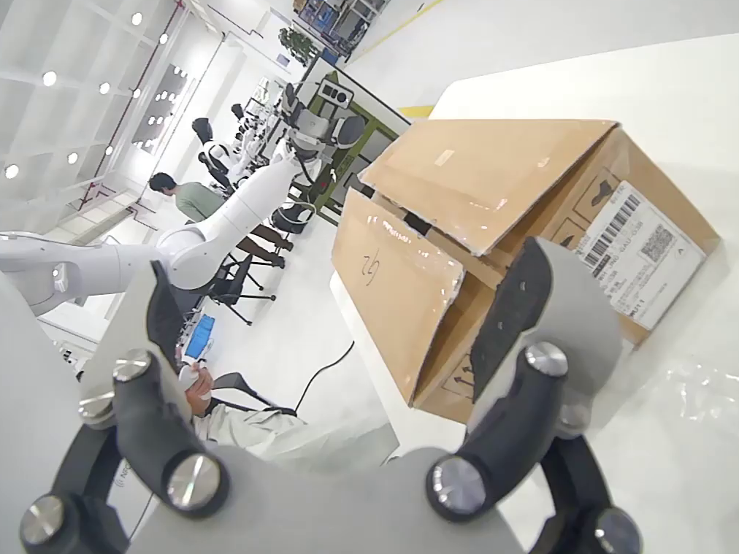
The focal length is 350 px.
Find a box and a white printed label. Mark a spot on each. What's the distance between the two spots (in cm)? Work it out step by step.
Box: pixel (422, 256), depth ≈ 31.5 cm
White printed label: pixel (636, 253), depth ≈ 24.3 cm
Offset in the image plane ≈ 14.5 cm
Depth offset = 31.5 − 24.3 = 7.2 cm
Straight-line distance = √(offset in the image plane² + depth offset²) = √(14.5² + 7.2²) = 16.2 cm
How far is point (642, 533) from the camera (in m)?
0.221
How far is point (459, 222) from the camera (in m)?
0.279
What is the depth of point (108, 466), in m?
0.070
